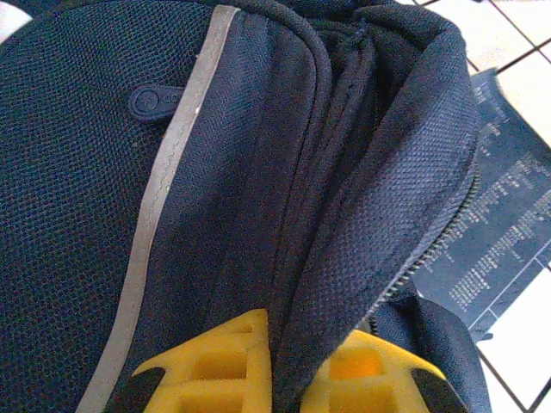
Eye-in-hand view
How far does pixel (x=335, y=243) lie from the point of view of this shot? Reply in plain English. Pixel (x=335, y=243) appears at a camera distance of 6.4 cm.
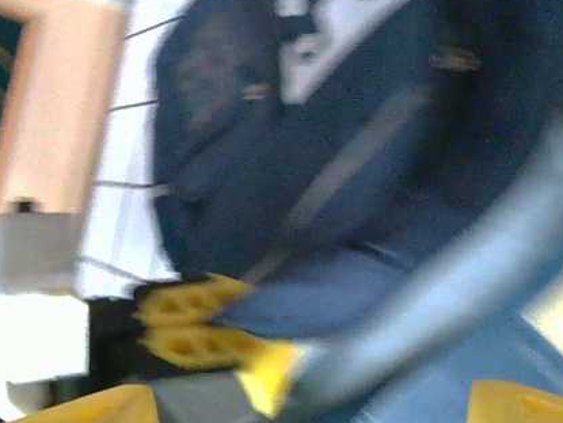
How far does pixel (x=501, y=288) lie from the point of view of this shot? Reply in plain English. Pixel (x=501, y=288) appears at a camera distance of 20.0 cm.
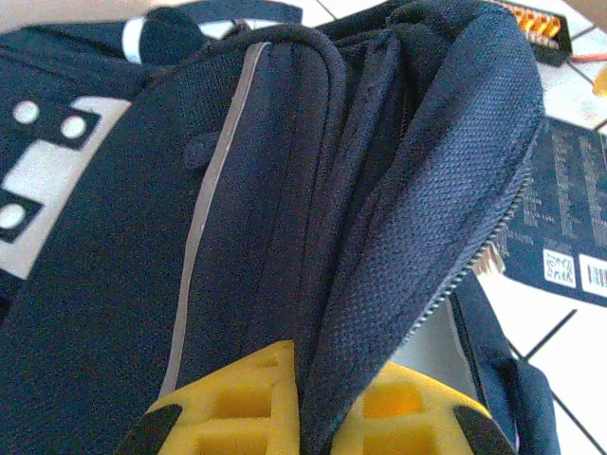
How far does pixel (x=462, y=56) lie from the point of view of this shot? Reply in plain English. Pixel (x=462, y=56) appears at a camera distance of 7.8 cm.
